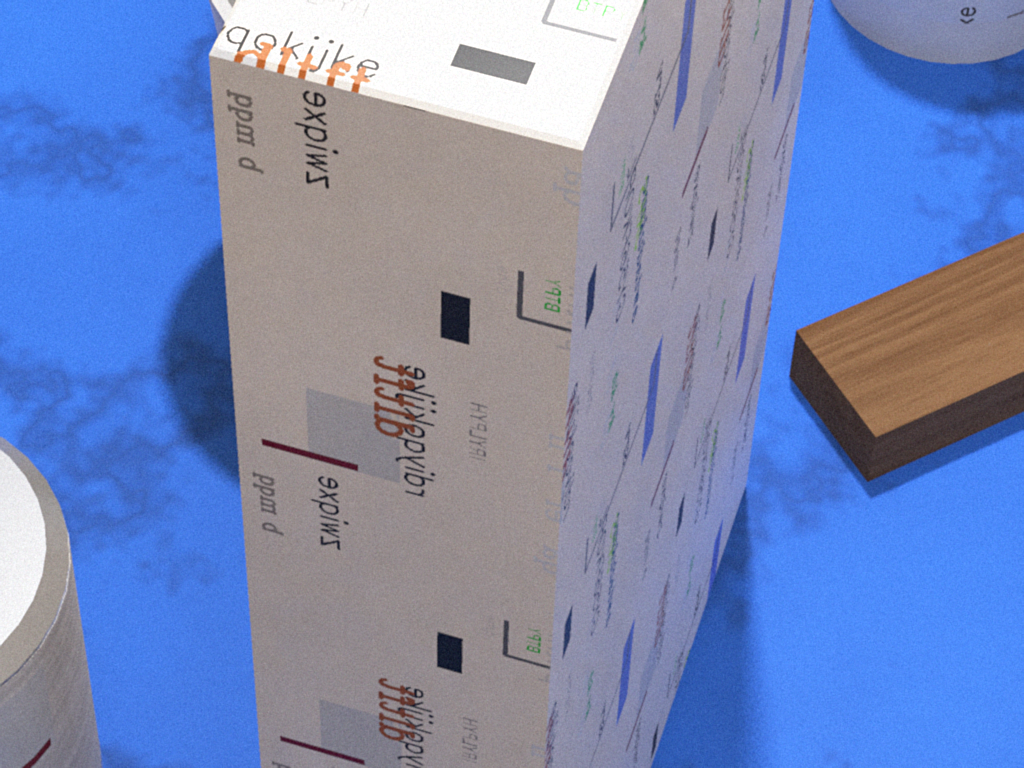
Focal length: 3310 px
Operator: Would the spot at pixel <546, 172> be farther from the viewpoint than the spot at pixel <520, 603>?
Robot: no
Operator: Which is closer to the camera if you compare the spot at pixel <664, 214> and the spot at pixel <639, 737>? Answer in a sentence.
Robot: In the depth comparison of the spot at pixel <664, 214> and the spot at pixel <639, 737>, the closer one is the spot at pixel <664, 214>.
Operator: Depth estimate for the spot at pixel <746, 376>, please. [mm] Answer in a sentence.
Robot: Judging by eye, the spot at pixel <746, 376> is 697 millimeters from the camera.
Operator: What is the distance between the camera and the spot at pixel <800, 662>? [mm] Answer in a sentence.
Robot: The photo places the spot at pixel <800, 662> at a depth of 735 millimeters.
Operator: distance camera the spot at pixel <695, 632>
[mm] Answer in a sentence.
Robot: Relative to the camera, the spot at pixel <695, 632> sits at a depth of 736 millimeters.
